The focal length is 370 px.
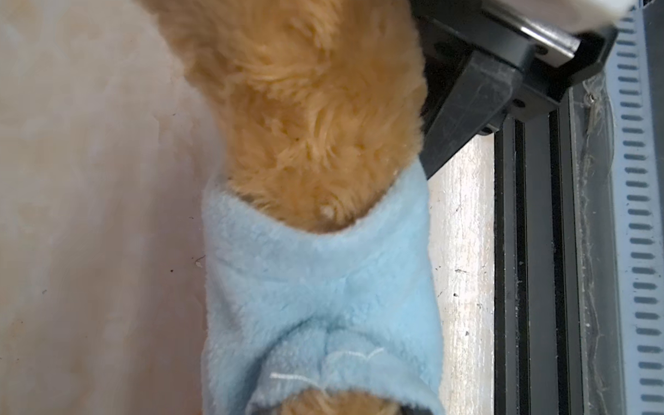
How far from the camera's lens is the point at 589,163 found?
0.299 metres

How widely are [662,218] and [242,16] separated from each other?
35.9 centimetres

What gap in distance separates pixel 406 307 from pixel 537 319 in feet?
0.787

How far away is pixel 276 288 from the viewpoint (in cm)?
9.0

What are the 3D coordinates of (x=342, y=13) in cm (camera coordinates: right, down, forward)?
(0.2, -3.8, 7.8)

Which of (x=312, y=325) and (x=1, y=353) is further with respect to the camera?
(x=1, y=353)

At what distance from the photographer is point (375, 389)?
0.264ft

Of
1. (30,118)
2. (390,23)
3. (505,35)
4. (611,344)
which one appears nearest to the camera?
(390,23)

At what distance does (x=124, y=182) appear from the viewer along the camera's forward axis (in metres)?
0.305

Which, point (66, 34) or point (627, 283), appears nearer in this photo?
point (627, 283)

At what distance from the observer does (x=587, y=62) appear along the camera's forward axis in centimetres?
12.4

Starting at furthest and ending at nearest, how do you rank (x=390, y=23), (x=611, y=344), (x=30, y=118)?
(x=30, y=118)
(x=611, y=344)
(x=390, y=23)

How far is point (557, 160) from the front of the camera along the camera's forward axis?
0.304 m

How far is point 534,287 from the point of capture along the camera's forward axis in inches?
11.24

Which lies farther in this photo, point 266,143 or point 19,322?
point 19,322

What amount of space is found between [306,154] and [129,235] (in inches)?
10.27

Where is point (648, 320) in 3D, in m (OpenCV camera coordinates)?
(0.243, 0.081, 0.276)

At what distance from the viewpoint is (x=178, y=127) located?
0.313 m

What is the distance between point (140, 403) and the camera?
27.1cm

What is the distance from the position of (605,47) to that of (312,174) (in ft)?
0.350

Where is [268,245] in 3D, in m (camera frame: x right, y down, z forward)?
(-0.015, 0.008, 0.088)

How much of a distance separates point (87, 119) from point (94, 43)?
6.8cm
